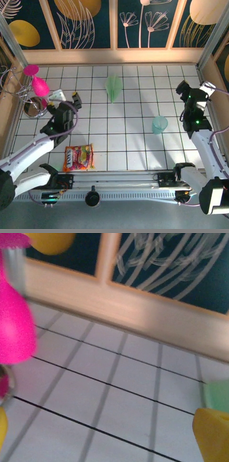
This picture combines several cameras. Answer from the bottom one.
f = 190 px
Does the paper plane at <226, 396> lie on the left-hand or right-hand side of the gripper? right
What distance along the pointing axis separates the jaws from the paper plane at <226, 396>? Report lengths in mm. approximately 236 millimeters
